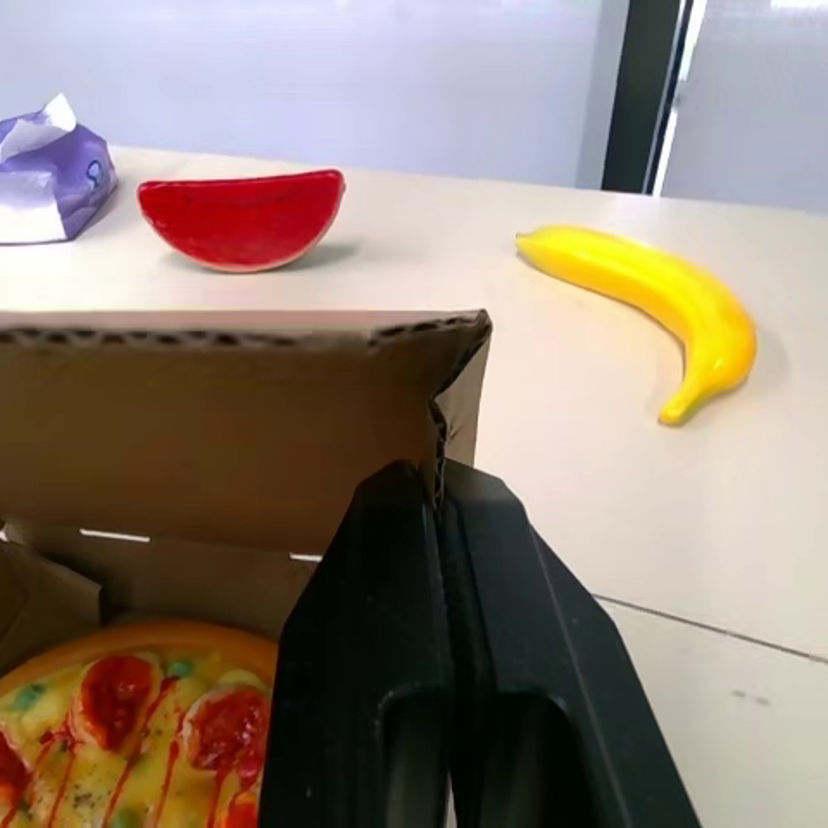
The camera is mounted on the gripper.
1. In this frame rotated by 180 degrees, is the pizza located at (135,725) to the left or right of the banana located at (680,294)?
Right
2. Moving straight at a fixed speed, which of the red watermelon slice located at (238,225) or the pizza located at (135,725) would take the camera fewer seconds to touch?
The pizza
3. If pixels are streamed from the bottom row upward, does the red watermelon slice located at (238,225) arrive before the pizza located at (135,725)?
No
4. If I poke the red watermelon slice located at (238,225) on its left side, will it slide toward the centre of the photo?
Yes
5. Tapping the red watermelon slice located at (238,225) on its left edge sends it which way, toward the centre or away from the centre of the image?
Toward the centre
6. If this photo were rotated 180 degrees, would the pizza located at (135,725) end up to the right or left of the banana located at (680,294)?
Right
